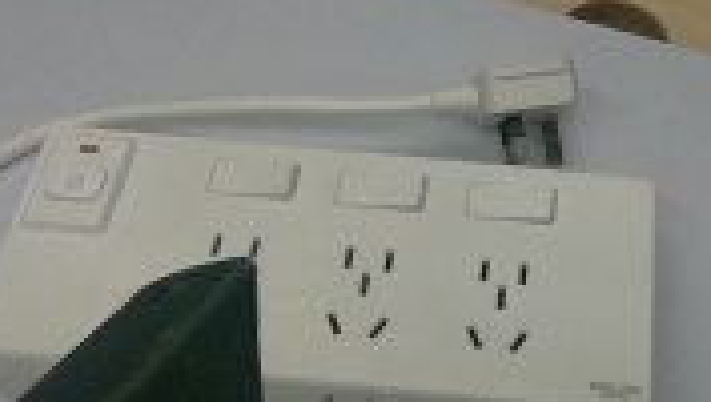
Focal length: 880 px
Of the point at <379, 395> and the point at <126, 162>, which one is farther from the camera?
Checking the point at <126, 162> against the point at <379, 395>, the farther from the camera turns out to be the point at <126, 162>.

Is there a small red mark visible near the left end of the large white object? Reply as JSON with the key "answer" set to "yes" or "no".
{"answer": "yes"}

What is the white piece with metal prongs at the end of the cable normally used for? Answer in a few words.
Connecting to an electrical outlet

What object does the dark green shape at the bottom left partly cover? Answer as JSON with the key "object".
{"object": "power strip"}

